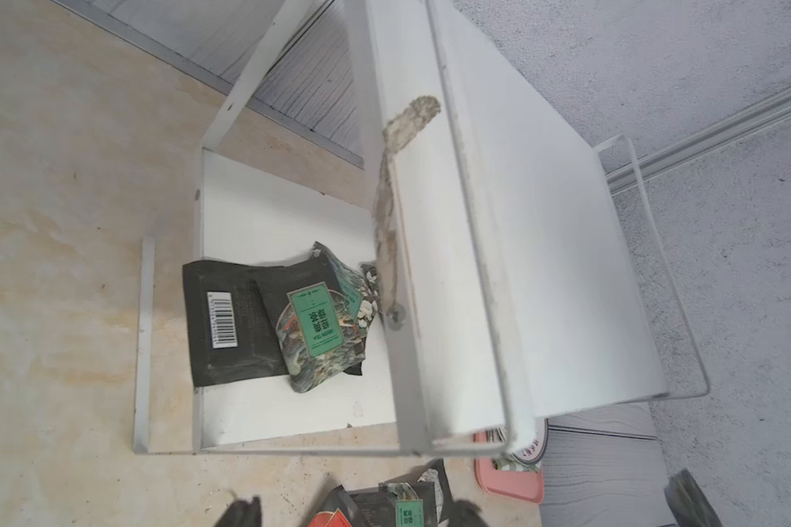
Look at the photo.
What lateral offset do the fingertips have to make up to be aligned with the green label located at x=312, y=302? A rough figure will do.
left 0.02 m
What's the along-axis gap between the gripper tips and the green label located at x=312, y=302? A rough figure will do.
0.19 m
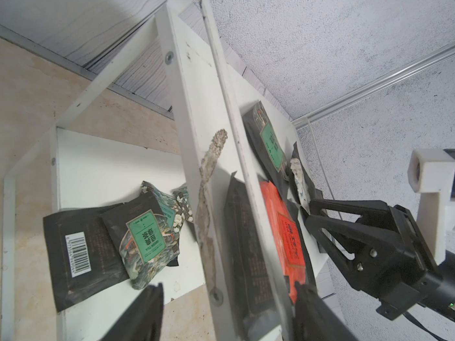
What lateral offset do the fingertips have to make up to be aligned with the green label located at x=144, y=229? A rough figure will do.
left 0.09 m
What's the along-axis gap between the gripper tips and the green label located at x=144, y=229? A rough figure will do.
0.14 m
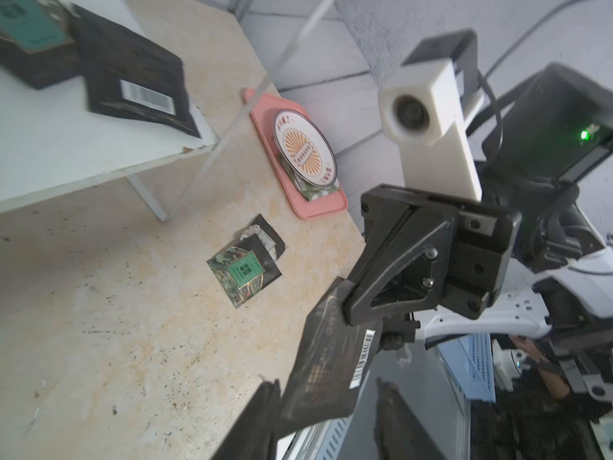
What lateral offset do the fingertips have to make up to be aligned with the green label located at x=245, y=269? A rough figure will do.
left 0.11 m
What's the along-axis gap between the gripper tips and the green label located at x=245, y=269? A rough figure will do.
0.27 m
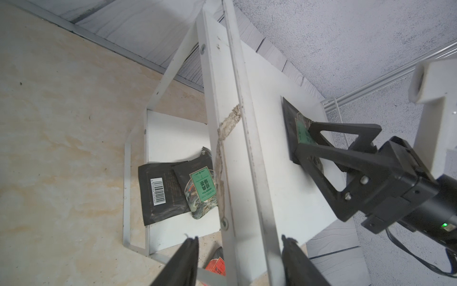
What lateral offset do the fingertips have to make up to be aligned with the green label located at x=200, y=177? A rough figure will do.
left 0.06 m
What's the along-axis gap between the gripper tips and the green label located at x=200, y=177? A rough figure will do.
0.16 m
